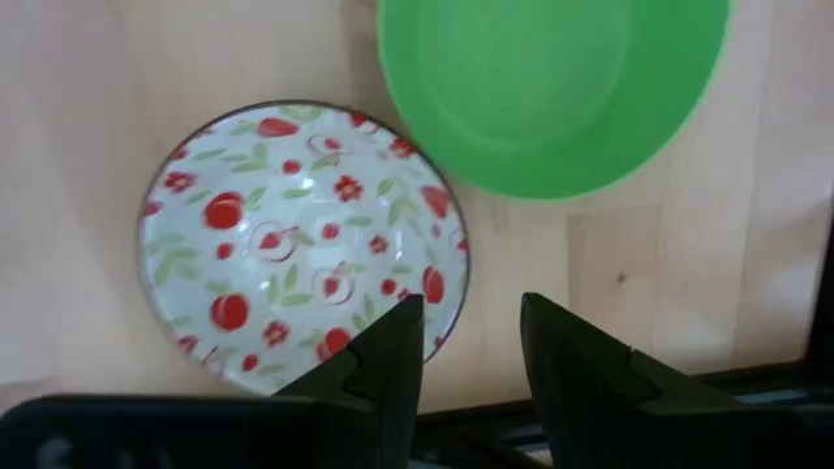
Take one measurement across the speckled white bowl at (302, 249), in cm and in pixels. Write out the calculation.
Physical size: about 11.2 cm
Edges: (141, 275), (458, 207)
Apparent size = sqrt((458 - 141)^2 + (275 - 207)^2) = 324 px
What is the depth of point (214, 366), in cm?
15.9
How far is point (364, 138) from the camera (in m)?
0.147
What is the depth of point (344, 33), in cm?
16.7
